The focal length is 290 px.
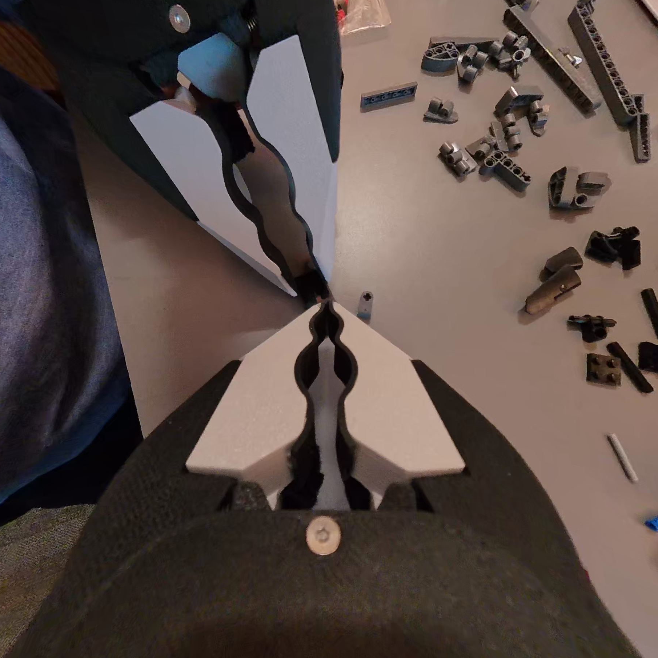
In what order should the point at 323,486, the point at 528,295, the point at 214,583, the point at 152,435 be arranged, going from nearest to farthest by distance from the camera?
the point at 214,583, the point at 152,435, the point at 323,486, the point at 528,295

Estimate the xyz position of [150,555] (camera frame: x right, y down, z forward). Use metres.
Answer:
(-0.028, 0.036, 0.046)

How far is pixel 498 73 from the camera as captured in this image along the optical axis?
218mm

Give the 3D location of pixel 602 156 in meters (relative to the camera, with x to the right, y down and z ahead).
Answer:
(0.184, -0.116, 0.200)

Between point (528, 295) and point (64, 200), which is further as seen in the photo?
point (64, 200)

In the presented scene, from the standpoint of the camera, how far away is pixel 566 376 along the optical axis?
16.8 centimetres

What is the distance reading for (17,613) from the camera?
79.0 centimetres

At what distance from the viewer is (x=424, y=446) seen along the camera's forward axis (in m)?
0.068

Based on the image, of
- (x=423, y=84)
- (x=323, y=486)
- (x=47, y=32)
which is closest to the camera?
(x=47, y=32)

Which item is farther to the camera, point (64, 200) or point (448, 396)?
point (64, 200)

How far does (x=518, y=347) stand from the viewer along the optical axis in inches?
6.79

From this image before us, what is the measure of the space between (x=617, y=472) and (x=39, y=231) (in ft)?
1.163

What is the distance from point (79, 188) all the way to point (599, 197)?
0.378m

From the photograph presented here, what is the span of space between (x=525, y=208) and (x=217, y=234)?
0.192 m

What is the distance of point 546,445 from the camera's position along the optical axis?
0.160 m

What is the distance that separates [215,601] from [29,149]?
0.307 metres

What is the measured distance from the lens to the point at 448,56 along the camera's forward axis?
0.710ft

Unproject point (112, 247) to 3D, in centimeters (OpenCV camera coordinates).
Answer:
(-14.3, -5.4, 19.3)

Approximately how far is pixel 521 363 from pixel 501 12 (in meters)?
0.272

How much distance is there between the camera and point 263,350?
9.8cm

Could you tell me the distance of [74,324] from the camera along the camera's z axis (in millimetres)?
213

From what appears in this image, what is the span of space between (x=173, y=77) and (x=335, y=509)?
201 millimetres
